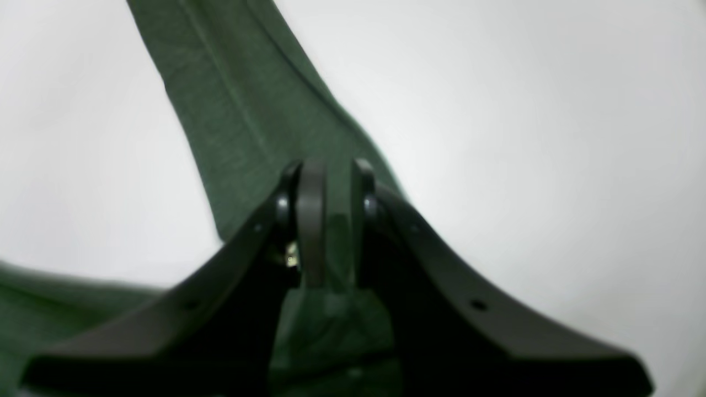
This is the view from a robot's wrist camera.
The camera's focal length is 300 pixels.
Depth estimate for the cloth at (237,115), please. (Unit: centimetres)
18.6 centimetres.

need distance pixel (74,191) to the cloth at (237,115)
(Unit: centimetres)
13.2 centimetres.

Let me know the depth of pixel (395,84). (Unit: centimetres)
19.3 centimetres.

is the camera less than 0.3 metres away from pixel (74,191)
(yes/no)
Yes.

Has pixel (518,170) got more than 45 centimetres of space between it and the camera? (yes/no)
No.

